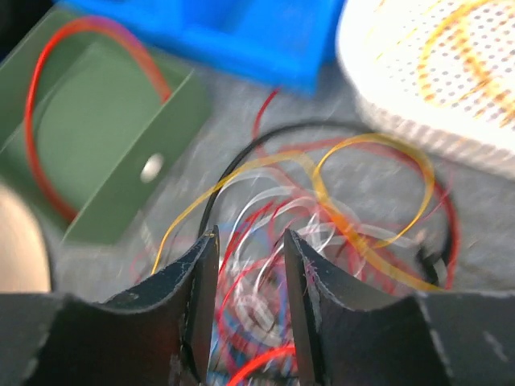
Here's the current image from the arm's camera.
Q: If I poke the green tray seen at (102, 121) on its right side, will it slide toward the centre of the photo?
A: no
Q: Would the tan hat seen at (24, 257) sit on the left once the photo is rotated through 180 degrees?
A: no
